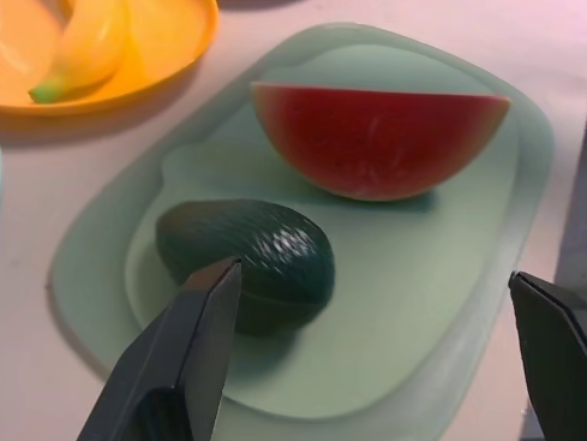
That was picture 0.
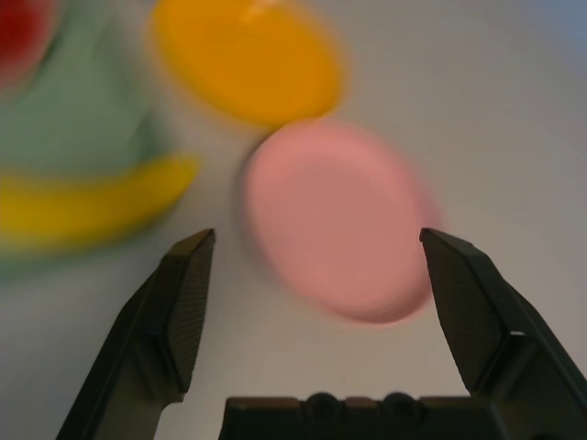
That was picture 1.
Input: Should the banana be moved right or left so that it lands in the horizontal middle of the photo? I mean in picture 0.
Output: right
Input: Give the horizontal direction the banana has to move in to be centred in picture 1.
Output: right
